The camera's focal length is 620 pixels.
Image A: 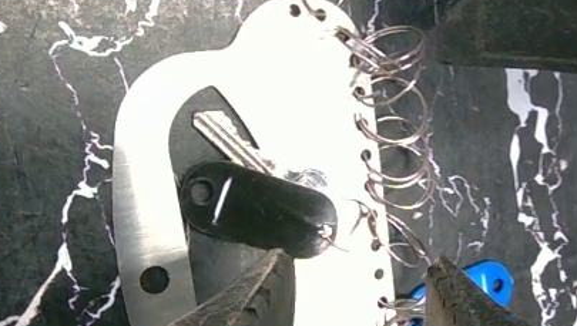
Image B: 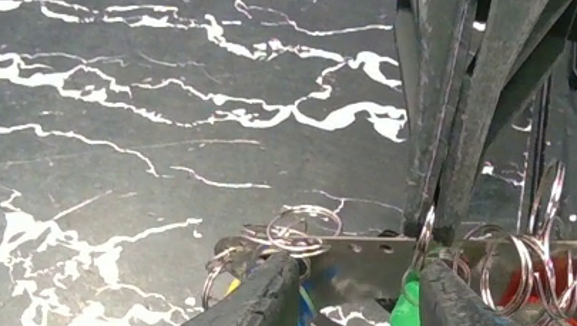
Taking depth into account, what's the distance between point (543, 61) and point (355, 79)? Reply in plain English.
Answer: My estimate is 8.1 in.
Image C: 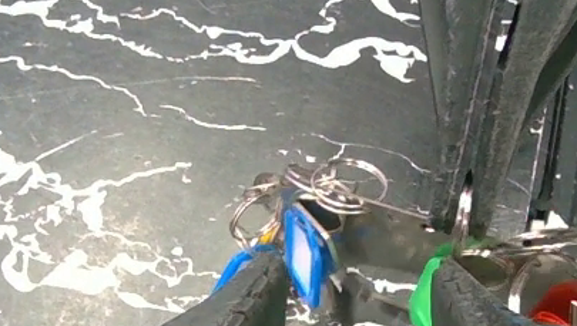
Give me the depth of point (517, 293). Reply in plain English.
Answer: Maybe 5.7 in.
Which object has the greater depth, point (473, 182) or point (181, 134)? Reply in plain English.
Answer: The farther one is point (181, 134).
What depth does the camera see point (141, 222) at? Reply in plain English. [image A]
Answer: It's about 7.0 in away.
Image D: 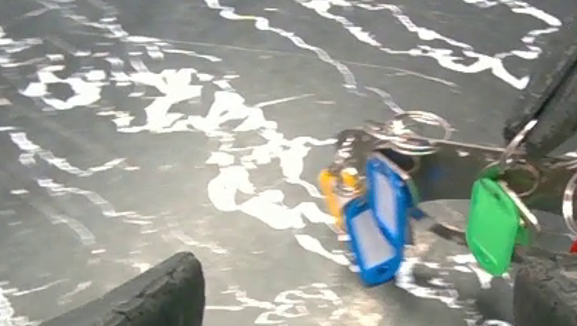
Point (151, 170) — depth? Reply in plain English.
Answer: It's roughly 13.2 in from the lens.
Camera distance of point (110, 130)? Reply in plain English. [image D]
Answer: It's about 13.8 in away.
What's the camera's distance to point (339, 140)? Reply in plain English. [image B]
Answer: Somewhere near 13.4 in.
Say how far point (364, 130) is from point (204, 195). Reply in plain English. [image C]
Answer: The distance is about 3.2 in.
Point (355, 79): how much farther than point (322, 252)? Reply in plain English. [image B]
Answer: Depth difference is 7.9 in.
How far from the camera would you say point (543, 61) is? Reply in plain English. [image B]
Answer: Looks like 6.4 in.
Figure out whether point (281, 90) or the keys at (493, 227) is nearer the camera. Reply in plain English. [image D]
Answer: Closer: the keys at (493, 227)
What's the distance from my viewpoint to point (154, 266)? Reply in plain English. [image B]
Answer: Roughly 11.9 in.
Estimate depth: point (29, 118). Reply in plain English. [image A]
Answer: 6.5 in from the camera.
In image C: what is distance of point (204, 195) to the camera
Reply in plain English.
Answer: That's 11.3 in.
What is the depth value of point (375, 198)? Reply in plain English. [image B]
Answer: 12.4 in or so.
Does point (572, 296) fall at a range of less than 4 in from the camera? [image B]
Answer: No.
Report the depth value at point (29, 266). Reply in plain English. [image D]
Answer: The camera is 12.4 in from point (29, 266).
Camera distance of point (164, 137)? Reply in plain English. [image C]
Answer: Close to 12.0 in.
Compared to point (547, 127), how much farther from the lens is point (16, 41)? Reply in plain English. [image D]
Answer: Around 9.2 in, I think.
